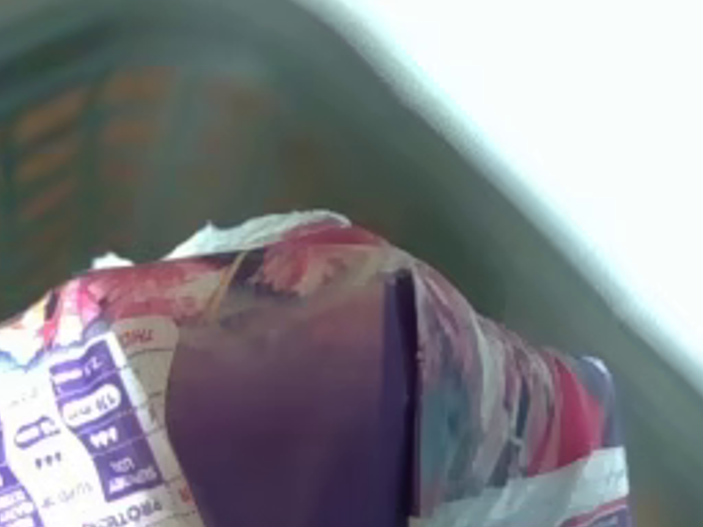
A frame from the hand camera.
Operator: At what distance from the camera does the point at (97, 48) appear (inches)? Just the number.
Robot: 12.1
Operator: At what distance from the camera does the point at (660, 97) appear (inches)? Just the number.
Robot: 18.0
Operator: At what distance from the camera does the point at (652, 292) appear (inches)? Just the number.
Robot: 20.7
